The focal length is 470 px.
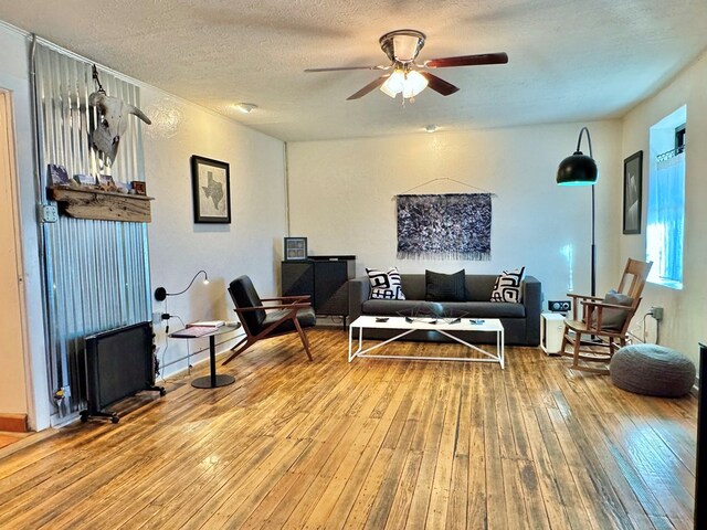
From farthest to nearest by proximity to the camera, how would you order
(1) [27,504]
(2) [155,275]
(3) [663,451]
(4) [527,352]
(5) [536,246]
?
1. (5) [536,246]
2. (4) [527,352]
3. (2) [155,275]
4. (3) [663,451]
5. (1) [27,504]

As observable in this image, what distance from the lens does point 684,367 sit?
3379mm

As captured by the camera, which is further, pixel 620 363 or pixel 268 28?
pixel 620 363

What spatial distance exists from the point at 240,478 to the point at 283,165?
483 centimetres

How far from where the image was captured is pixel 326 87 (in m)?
4.07

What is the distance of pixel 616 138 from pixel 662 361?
316 cm

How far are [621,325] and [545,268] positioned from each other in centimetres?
192

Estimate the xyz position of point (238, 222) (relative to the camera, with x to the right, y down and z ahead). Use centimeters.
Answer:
(-131, -48, 538)

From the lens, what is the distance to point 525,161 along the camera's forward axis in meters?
5.86

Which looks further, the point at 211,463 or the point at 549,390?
the point at 549,390

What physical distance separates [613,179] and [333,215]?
3.50 meters

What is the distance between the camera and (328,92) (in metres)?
4.21

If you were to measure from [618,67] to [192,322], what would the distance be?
420cm

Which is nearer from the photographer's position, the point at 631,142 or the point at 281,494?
the point at 281,494

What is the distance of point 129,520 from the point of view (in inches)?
81.0

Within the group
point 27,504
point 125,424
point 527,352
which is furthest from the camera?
point 527,352

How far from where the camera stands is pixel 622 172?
5535 mm

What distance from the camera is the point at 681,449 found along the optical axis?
2625 millimetres

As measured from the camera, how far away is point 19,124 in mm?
2859

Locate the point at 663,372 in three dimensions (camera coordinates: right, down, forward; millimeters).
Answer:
(2217, 771, 3387)

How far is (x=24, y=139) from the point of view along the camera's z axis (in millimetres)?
2881

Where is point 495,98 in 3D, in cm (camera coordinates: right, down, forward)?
(135, -158, 451)

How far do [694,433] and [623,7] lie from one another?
2505 mm
